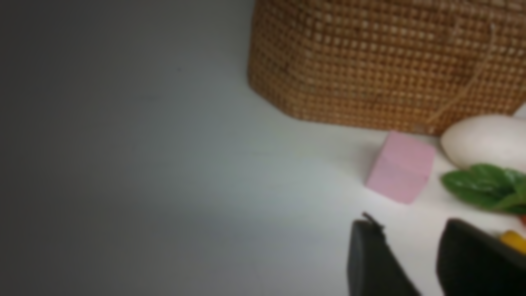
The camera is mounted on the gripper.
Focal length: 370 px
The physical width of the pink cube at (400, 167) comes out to 0.035 m.
